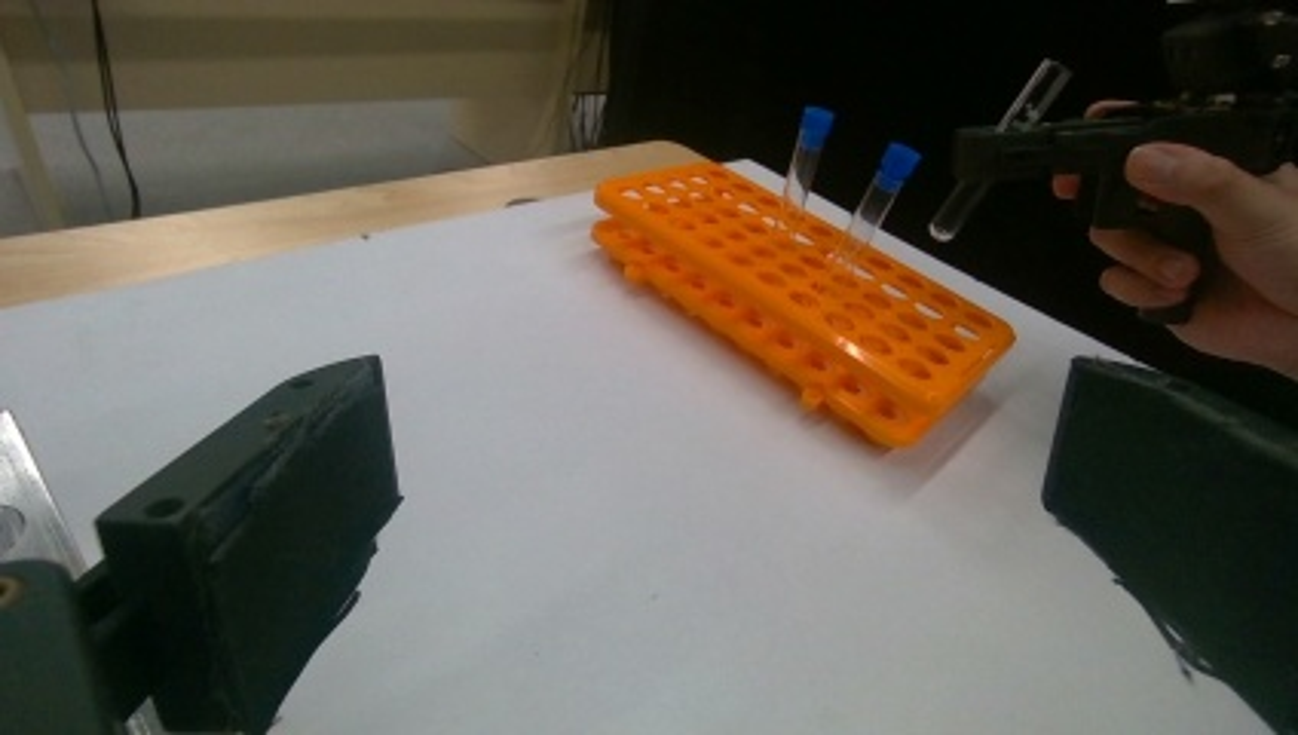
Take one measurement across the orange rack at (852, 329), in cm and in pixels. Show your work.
Real size ≈ 23.9 cm
Opposite edges: (599, 190), (961, 395)
Size in pixels = √((961 - 599)² + (395 - 190)²) = 416 px
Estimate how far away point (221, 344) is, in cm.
30.6
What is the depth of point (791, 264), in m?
0.387
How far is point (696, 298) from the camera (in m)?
0.390
